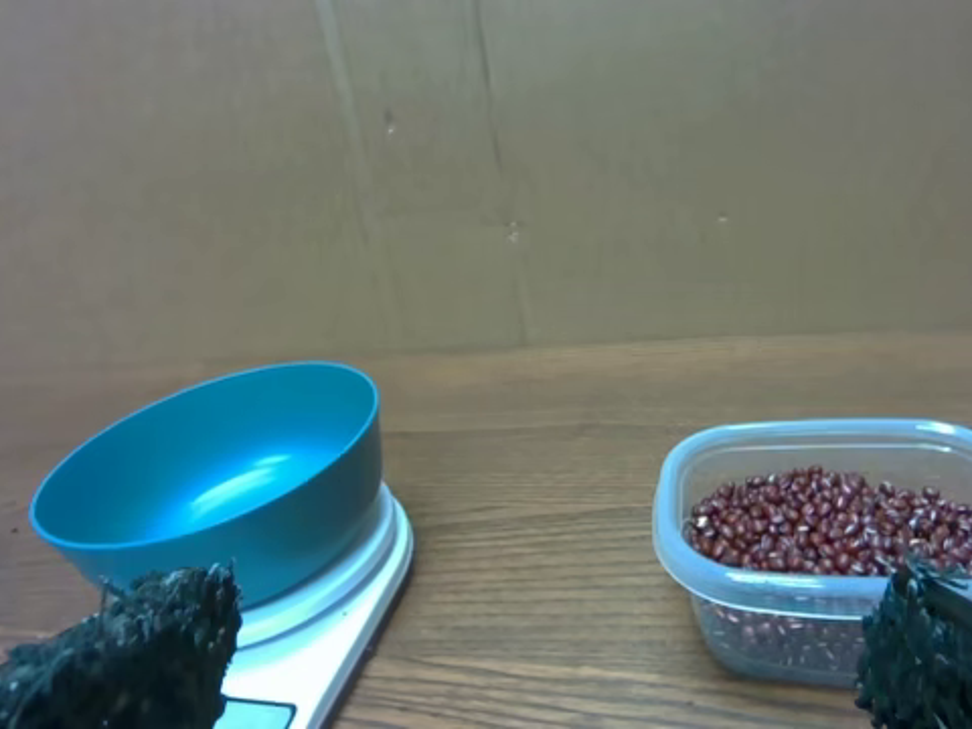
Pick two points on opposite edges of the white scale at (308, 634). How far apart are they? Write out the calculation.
True span ~ 4.9 cm
Opposite edges: (283, 595), (369, 648)
Span in the image = sqrt((369 - 283)**2 + (648 - 595)**2) = 101 px
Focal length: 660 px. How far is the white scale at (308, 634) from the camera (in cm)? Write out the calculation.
Distance = focal length * true span / span in the image = 660 * 4.9 / 101 = 32.0 cm
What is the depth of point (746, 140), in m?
0.545
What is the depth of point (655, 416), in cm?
50.4
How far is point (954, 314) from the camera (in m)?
0.571
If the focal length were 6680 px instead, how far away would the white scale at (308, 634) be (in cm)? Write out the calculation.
Distance = focal length * true span / span in the image = 6680 * 4.9 / 101 = 324.1 cm
